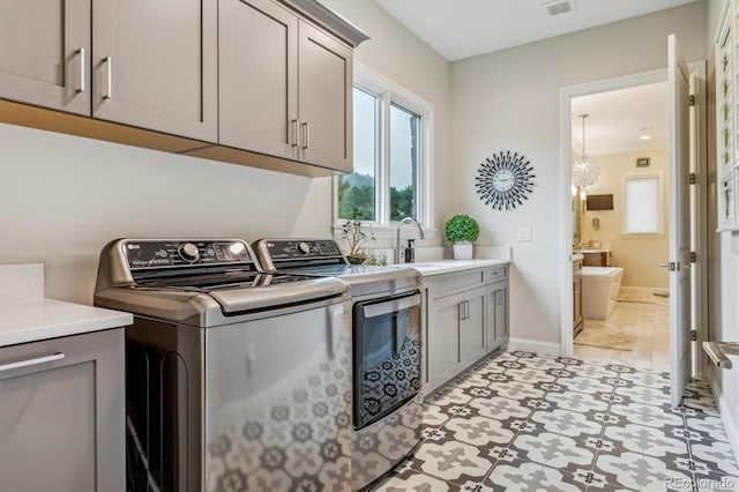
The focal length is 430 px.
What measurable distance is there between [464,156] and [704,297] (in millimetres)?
2263

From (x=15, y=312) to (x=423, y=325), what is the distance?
1.95 m

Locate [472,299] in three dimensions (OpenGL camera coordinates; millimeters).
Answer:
(785, -408, -3252)

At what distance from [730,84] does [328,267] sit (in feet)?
6.98

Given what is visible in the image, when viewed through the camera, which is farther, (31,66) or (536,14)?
(536,14)

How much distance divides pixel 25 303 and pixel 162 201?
2.19 feet

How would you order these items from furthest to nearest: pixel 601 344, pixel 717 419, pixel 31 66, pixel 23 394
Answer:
pixel 601 344 → pixel 717 419 → pixel 31 66 → pixel 23 394

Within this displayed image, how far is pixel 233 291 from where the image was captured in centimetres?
127

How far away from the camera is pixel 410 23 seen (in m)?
3.49

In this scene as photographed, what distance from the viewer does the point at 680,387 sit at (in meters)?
2.68

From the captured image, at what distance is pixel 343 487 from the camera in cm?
160

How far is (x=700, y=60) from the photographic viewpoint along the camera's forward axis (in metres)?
3.16

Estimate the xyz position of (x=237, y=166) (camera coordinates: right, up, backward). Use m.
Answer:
(-0.66, 0.40, -2.14)

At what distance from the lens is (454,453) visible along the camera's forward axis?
2.09 m

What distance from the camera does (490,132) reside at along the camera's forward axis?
4109mm

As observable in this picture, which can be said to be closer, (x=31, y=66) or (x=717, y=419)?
(x=31, y=66)

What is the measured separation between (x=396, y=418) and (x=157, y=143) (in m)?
1.55

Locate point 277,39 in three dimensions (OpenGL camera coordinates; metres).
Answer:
(-0.41, 0.92, -1.91)

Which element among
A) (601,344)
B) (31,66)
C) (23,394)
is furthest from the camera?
(601,344)

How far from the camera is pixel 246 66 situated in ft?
5.82

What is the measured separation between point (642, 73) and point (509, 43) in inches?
44.3

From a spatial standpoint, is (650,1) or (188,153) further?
(650,1)

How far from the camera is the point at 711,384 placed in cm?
291
